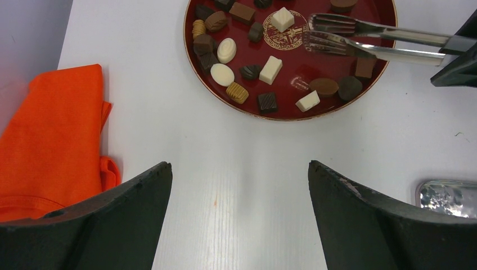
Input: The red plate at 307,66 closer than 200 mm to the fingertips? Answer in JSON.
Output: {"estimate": false}
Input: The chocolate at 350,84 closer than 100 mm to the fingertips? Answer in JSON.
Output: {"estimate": false}
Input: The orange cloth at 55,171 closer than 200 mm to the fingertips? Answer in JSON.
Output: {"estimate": false}
